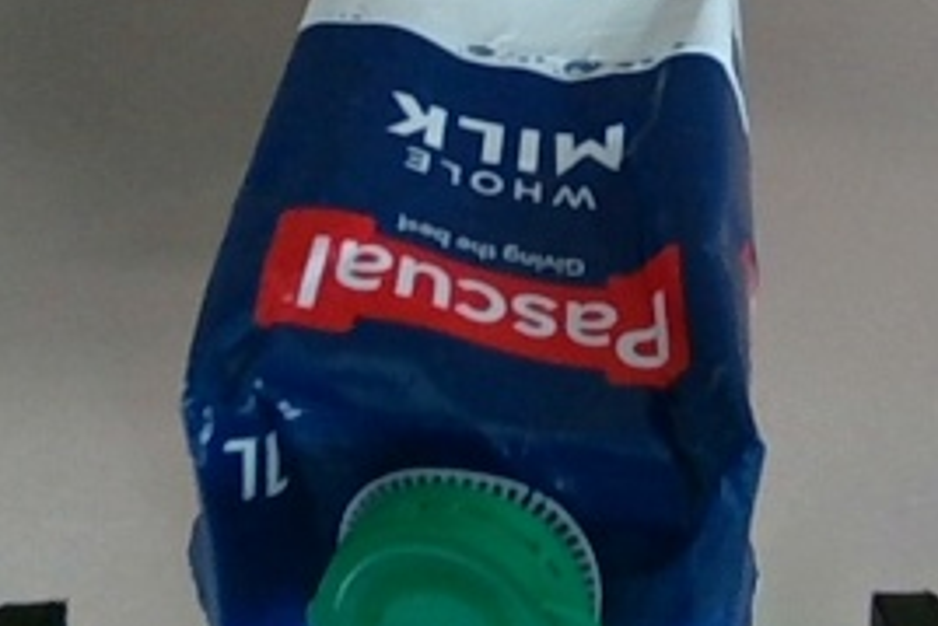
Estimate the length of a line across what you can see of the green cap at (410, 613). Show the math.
Physical size: about 3.2 cm
Edge pixels: (309, 613), (596, 613)
Size in the image = 596 - 309 = 287 px
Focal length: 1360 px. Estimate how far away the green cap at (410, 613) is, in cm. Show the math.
Depth = focal length * physical size / size in the image = 1360 * 3.2 / 287 = 15.2 cm
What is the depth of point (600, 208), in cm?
19.2
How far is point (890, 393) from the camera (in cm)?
40.6
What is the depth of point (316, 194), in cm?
18.2
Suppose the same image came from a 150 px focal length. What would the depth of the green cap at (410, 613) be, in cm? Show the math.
Depth = focal length * physical size / size in the image = 150 * 3.2 / 287 = 1.7 cm
